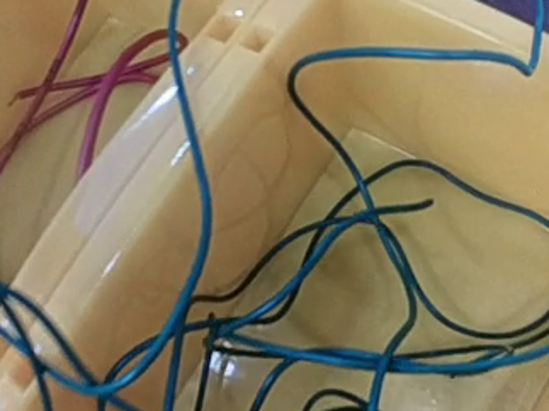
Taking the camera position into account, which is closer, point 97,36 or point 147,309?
point 147,309

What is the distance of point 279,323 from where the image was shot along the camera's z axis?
0.592 feet

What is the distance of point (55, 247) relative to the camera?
11.8 centimetres

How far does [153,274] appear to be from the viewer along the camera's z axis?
125mm

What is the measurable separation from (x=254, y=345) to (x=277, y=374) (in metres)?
0.012

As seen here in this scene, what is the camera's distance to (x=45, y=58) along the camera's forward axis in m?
0.217

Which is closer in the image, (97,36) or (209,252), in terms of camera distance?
(209,252)

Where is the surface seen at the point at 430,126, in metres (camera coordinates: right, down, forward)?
(0.046, -0.024, 0.166)

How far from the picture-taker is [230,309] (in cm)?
18.2

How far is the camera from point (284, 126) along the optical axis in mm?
146

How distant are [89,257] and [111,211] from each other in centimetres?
1.1

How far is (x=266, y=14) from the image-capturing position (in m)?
0.130

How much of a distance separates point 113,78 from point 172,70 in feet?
0.326

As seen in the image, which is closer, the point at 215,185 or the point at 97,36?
the point at 215,185

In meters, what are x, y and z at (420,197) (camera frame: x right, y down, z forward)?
(0.048, -0.003, 0.187)

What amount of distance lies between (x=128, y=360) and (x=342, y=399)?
0.236ft

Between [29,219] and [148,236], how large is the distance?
0.116 metres

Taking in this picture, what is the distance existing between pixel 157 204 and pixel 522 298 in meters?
0.118

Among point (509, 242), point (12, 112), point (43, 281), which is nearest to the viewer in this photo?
point (43, 281)

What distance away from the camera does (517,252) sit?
0.174m

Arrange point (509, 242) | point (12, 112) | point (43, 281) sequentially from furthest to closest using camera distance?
point (12, 112), point (509, 242), point (43, 281)

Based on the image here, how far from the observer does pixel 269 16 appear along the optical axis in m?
0.129

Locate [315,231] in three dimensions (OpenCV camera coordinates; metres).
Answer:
(0.013, 0.009, 0.187)
